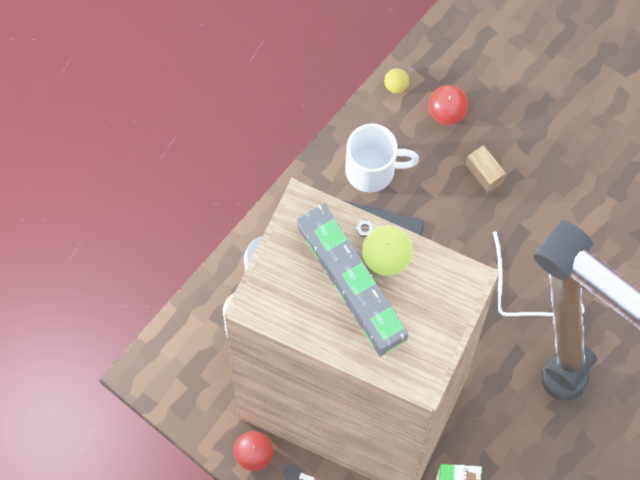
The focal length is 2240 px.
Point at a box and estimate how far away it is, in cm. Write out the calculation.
Pixel: (352, 279)
Endpoints: (309, 212), (395, 347)
Size in pixels = √((395 − 309)² + (347 − 212)²) = 160 px
Actual size ≈ 20.8 cm
Distance = focal length × actual size / size in pixels = 2240 × 20.8 / 160 = 291.2 cm
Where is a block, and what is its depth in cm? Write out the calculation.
Pixel: (485, 168)
Endpoints: (473, 153), (497, 184)
Size in pixels = √((497 − 473)² + (184 − 153)²) = 39 px
Actual size ≈ 6.4 cm
Distance = focal length × actual size / size in pixels = 2240 × 6.4 / 39 = 367.6 cm
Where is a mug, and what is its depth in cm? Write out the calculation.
Pixel: (374, 158)
Endpoints: (351, 136), (392, 177)
Size in pixels = √((392 − 351)² + (177 − 136)²) = 58 px
Actual size ≈ 9.6 cm
Distance = focal length × actual size / size in pixels = 2240 × 9.6 / 58 = 370.8 cm
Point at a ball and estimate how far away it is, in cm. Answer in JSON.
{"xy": [396, 80], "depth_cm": 360.4}
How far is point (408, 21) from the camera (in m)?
4.62
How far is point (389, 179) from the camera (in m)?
3.57
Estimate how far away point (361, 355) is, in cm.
287.7
